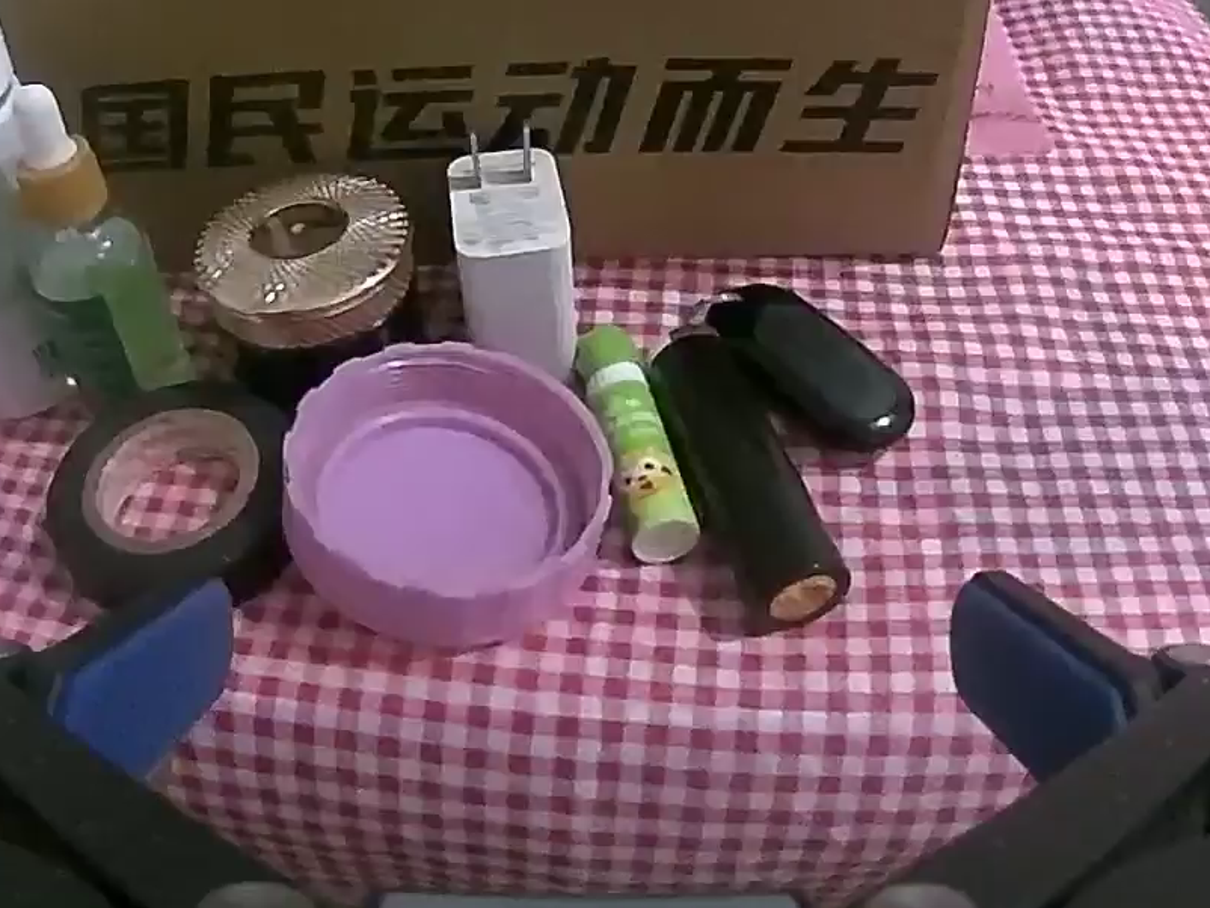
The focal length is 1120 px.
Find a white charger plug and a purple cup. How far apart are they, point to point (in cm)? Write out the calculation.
White charger plug: pixel (509, 210), depth ~ 27.2 cm
Purple cup: pixel (450, 481), depth ~ 26.0 cm
Gap across the image ~ 6.6 cm
Depth gap = 27.2 - 26.0 = 1.2 cm
Straight-line distance = sqrt(gap across the image**2 + depth gap**2) = sqrt(6.6**2 + 1.2**2) = 6.7 cm
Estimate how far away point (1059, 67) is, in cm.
40.5
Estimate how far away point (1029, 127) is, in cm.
37.3
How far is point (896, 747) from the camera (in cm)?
21.7
